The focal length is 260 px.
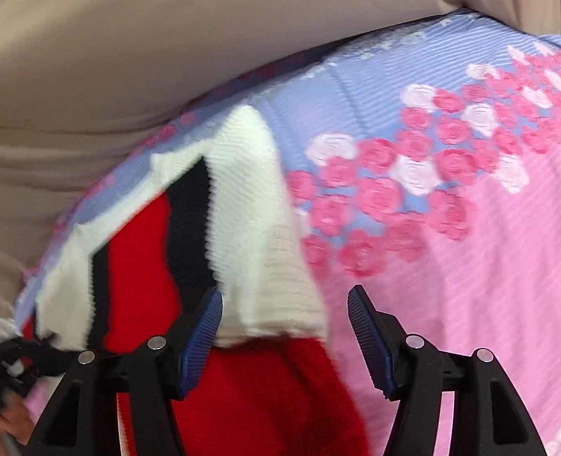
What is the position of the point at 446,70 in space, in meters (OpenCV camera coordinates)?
(0.165, -0.157, 0.174)

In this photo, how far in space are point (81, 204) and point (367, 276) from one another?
1.694ft

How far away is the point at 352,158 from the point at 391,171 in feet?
0.105

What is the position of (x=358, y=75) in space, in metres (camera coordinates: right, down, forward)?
(0.077, -0.153, 0.211)

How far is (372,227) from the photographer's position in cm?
15.5

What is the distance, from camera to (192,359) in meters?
0.073

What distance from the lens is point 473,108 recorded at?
0.497 ft

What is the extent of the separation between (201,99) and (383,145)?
0.270 metres

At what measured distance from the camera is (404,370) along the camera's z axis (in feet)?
0.208

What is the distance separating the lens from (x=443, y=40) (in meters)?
0.188

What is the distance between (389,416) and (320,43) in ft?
1.162

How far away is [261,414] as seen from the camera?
0.117 metres

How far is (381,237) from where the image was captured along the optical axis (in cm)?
15.0

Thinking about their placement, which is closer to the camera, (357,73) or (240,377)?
(240,377)

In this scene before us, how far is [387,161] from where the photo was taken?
169 millimetres

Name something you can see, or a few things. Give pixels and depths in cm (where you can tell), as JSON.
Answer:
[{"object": "cuffed sleeve", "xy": [258, 248]}, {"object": "bedspread", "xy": [490, 261], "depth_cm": 11.4}]

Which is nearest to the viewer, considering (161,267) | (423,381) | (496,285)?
(423,381)
